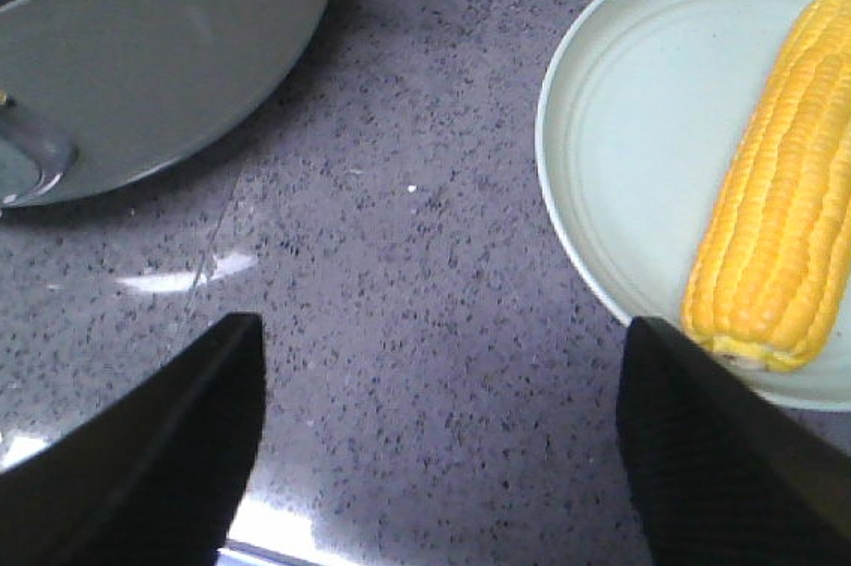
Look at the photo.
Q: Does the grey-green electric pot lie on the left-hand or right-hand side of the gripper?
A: left
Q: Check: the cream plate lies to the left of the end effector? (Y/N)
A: N
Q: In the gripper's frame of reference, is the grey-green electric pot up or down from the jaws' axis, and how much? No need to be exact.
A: 3 centimetres up
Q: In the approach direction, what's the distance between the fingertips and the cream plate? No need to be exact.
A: 22 centimetres
